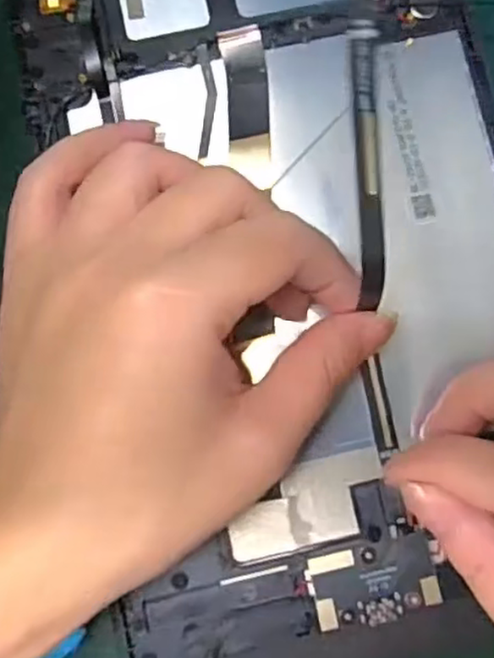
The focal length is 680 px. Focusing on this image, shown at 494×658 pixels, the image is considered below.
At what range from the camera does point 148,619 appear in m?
0.212

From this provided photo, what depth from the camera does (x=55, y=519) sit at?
0.560 ft

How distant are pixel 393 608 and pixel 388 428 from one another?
0.170 feet

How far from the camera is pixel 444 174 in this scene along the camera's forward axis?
0.712 feet

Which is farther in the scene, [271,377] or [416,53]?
[416,53]

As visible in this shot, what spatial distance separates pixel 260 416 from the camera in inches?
6.97

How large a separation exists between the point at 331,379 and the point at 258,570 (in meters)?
0.065

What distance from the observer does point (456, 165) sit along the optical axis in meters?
0.216

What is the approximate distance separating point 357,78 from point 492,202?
8.0 cm

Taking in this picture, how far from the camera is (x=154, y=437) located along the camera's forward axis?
6.39 inches

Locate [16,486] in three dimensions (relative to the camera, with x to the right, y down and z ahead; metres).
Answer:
(-0.055, 0.038, 0.173)

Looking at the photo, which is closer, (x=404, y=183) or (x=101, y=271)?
(x=101, y=271)

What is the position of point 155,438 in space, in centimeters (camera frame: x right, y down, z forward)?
(-2.1, 2.5, 16.2)

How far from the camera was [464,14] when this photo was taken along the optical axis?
21.6 cm

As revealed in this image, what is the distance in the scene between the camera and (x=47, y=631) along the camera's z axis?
17.6 centimetres

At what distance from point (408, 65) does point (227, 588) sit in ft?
0.580

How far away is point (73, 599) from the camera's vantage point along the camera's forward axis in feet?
0.573

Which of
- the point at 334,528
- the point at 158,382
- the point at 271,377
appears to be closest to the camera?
the point at 158,382

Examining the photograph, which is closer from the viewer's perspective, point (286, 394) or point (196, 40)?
point (286, 394)

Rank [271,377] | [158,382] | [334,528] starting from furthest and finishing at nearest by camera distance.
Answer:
1. [334,528]
2. [271,377]
3. [158,382]

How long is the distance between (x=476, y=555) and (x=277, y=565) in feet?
0.195

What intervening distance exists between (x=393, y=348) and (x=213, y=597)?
0.093 m

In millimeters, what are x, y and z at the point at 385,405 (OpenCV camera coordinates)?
(44, 24, 212)
